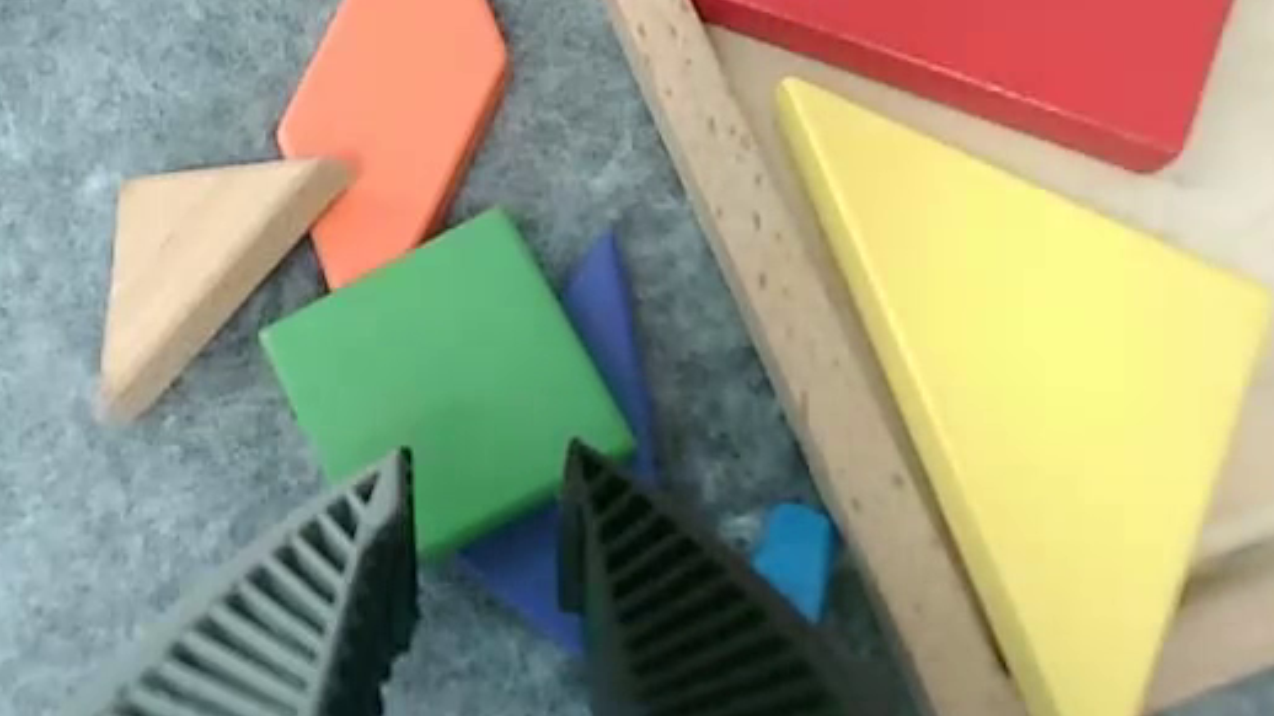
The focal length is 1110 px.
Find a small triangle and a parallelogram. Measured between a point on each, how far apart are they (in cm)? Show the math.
Small triangle: at (202, 262), depth ≈ 15.3 cm
Parallelogram: at (399, 89), depth ≈ 15.7 cm
Difference in the image plane ≈ 3.6 cm
Depth difference = 15.7 - 15.3 = 0.4 cm
Total distance = √(difference in the image plane² + depth difference²) = √(3.6² + 0.4²) = 3.6 cm
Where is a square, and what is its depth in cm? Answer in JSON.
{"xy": [448, 375], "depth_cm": 13.7}
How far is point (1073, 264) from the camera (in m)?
0.143
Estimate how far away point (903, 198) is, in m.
0.148
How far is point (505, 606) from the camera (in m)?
0.148
